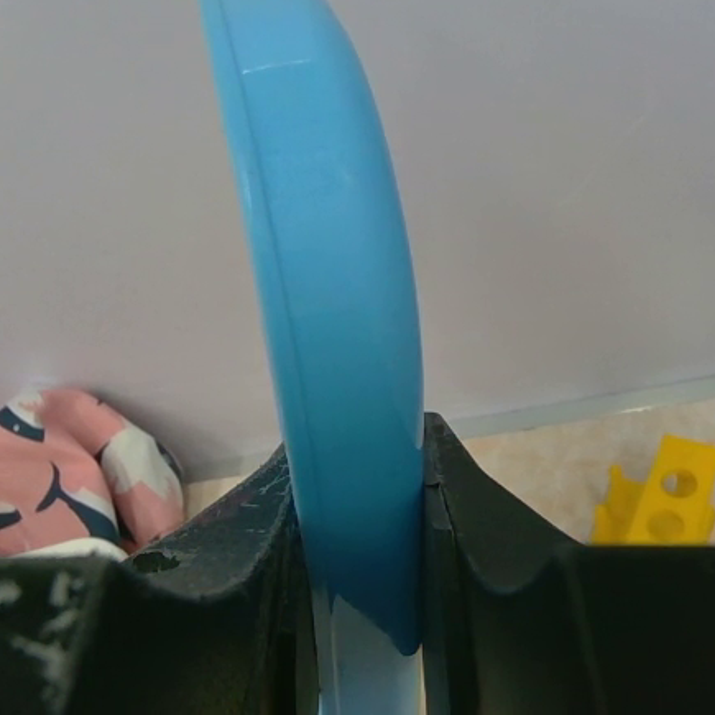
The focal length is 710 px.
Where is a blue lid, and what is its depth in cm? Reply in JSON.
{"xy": [313, 168], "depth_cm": 8.7}
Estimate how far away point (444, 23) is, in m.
0.41
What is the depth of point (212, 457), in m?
0.69
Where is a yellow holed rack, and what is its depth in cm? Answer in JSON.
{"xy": [656, 510], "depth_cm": 45.0}
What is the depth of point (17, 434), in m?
0.59
